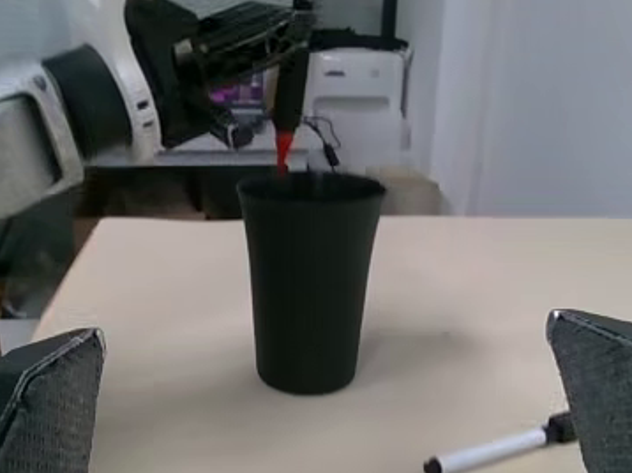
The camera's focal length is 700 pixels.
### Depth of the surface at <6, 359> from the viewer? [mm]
Approx. 76 millimeters

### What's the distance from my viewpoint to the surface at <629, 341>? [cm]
Approx. 8.2 centimeters

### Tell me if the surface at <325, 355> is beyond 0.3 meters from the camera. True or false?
True

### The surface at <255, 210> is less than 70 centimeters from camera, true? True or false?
True

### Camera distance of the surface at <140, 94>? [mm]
Approx. 292 millimeters

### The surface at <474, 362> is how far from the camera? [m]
Approx. 0.428 meters

